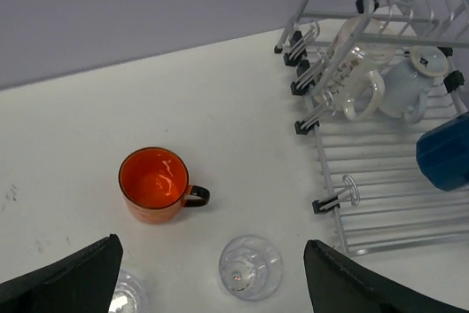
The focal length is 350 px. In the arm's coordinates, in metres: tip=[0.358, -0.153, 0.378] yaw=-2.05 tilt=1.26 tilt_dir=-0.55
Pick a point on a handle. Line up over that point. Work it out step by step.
Handle: at (195, 191)
Spot straight below the gripper: (171, 309)
Gap right in the image ≈ 0.020 m
Gap up in the image ≈ 0.148 m
Image right, in the arm's axes = (cos(yaw), sin(yaw)) = (cos(-2.05), sin(-2.05)) = (-0.461, -0.887)
Image up, in the arm's axes = (-sin(yaw), cos(yaw)) = (0.887, -0.461)
Move = gap right × image right + gap up × image up = 0.020 × (-0.461, -0.887) + 0.148 × (0.887, -0.461) = (0.122, -0.086) m
Target = tip + move = (0.358, -0.153) + (0.122, -0.086) = (0.480, -0.239) m
Length of the move = √(0.122² + (-0.086)²) = 0.149 m
Already lined up (within 0.02 m)? 0.149 ≥ 0.02, so no
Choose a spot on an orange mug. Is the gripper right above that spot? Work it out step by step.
Orange mug: at (156, 188)
Spot straight below the gripper: (171, 309)
Gap right in the image ≈ -0.034 m
Gap up in the image ≈ 0.175 m
Image right, in the arm's axes = (cos(yaw), sin(yaw)) = (cos(-2.05), sin(-2.05)) = (-0.461, -0.887)
Image up, in the arm's axes = (-sin(yaw), cos(yaw)) = (0.887, -0.461)
Move = gap right × image right + gap up × image up = -0.034 × (-0.461, -0.887) + 0.175 × (0.887, -0.461) = (0.171, -0.051) m
Target = tip + move = (0.358, -0.153) + (0.171, -0.051) = (0.529, -0.204) m
Length of the move = √(0.171² + (-0.051)²) = 0.178 m
Lined up (within 0.02 m)? 0.178 ≥ 0.02, so no
